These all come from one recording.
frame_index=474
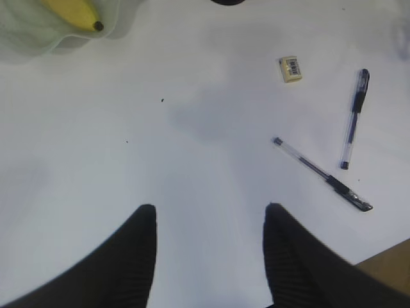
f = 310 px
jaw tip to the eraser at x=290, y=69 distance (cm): 34.2
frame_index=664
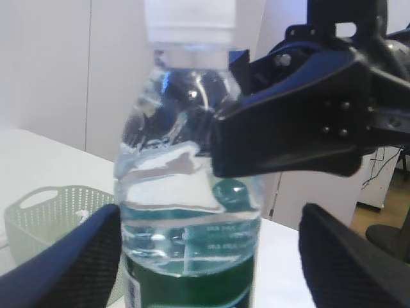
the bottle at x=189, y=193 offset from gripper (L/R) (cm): 0.8 left
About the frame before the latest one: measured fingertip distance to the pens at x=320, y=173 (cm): 31.9
